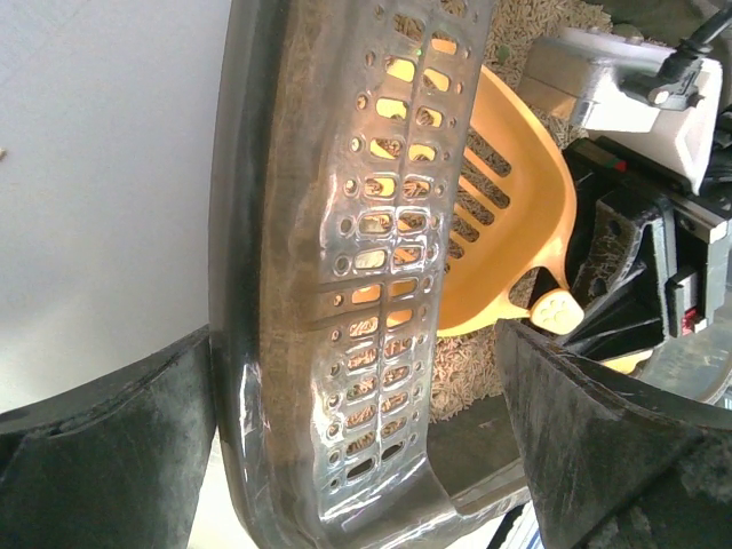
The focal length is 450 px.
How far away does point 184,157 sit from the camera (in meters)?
0.150

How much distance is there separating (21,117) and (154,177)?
1.46 inches

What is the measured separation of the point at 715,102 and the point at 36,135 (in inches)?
8.46

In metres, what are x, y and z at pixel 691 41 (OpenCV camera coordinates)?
(0.100, -0.073, 0.137)

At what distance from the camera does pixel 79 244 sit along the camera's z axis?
13.8cm

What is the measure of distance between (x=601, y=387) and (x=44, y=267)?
6.05 inches

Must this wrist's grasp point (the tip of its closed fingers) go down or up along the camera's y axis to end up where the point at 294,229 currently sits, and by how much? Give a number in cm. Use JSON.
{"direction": "up", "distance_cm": 2.8}

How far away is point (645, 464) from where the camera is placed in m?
0.069

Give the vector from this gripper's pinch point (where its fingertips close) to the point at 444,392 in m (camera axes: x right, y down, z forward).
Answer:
(0.044, 0.047, 0.099)

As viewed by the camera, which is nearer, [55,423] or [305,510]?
[55,423]

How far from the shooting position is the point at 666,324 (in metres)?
0.202

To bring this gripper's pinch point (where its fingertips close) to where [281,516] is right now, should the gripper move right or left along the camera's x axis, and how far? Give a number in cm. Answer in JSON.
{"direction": "left", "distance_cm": 2.0}

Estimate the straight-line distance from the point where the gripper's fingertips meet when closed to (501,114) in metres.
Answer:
0.094

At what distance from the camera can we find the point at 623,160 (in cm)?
19.0

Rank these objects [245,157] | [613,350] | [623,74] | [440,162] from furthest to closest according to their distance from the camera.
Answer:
[613,350] → [623,74] → [440,162] → [245,157]

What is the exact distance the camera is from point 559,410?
0.330ft

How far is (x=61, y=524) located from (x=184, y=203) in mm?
107

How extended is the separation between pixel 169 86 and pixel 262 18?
7.8 cm

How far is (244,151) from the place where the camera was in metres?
0.082

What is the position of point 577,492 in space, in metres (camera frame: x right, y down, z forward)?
(0.044, 0.046, 0.093)

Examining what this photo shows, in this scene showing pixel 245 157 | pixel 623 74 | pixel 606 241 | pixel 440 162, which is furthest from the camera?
pixel 606 241

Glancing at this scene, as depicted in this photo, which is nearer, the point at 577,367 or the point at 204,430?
the point at 577,367

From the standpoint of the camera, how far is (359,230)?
0.310ft

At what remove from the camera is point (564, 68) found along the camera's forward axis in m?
0.148

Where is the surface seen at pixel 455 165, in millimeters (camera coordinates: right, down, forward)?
(21, -27, 109)

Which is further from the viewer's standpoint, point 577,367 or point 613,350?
point 613,350
